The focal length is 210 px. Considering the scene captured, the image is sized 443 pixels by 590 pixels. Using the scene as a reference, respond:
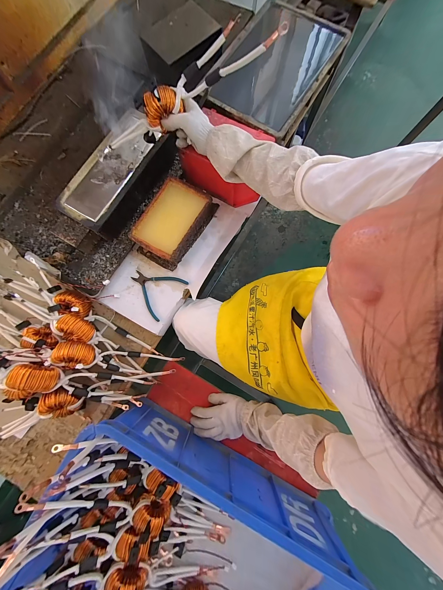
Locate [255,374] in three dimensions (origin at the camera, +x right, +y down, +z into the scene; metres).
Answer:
(0.077, 0.183, 0.471)

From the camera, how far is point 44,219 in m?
0.60

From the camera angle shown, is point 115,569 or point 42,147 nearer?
point 115,569

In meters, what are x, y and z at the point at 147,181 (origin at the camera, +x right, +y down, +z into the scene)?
(-0.231, -0.354, 0.640)

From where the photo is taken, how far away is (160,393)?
57.5 centimetres

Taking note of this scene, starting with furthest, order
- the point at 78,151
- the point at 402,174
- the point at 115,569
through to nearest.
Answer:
the point at 78,151, the point at 115,569, the point at 402,174

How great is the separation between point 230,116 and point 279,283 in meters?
0.50

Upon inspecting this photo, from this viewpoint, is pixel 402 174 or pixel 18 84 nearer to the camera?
pixel 402 174

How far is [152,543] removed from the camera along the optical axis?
446 mm

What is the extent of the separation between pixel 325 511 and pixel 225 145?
887mm

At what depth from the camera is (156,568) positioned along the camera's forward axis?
464mm

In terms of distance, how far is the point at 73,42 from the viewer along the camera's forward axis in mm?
712

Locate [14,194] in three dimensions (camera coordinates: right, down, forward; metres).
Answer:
(-0.599, -0.290, 0.595)

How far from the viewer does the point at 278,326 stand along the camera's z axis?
468mm

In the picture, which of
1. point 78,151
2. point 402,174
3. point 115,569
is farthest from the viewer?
point 78,151

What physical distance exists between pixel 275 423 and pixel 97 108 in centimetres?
83.2

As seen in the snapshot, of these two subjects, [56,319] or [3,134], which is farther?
[3,134]

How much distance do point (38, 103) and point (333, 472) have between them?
1.21 metres

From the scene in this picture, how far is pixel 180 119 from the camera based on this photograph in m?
0.43

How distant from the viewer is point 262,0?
0.97m

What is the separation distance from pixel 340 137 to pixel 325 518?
2247 mm

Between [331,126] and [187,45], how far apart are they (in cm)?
143.1

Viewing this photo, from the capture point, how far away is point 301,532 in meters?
0.41
